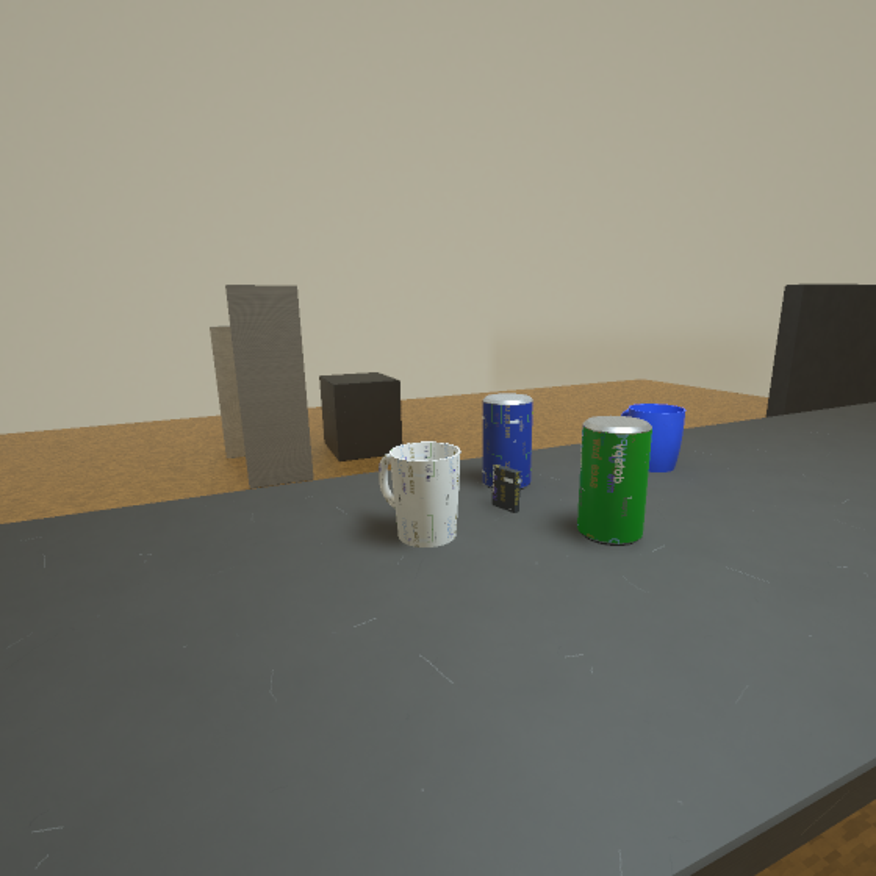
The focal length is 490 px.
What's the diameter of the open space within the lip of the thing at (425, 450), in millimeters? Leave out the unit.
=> 70
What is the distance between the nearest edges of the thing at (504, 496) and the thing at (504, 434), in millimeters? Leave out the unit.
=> 41
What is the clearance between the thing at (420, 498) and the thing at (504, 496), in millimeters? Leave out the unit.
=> 76
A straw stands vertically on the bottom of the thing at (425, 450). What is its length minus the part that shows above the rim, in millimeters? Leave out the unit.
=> 90
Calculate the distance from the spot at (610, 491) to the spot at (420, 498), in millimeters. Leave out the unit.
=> 186
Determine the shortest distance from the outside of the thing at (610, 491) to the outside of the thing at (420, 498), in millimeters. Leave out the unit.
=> 124
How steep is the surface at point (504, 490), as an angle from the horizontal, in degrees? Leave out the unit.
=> 90
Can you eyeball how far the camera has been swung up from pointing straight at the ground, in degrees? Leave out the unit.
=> 76
